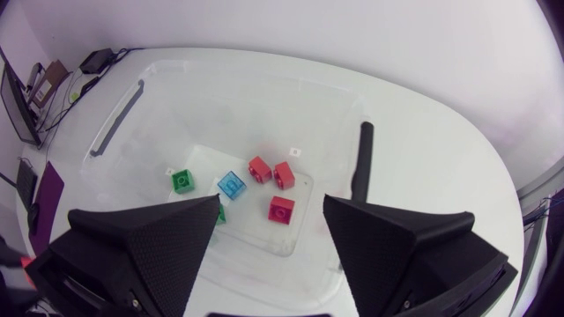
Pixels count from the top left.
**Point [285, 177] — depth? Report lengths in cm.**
28.9

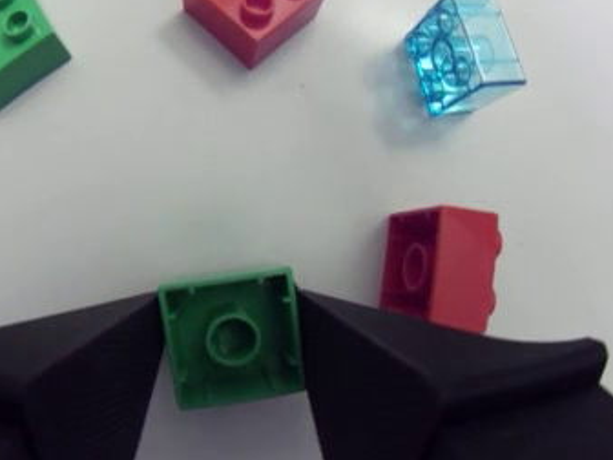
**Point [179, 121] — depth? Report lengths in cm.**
11.4

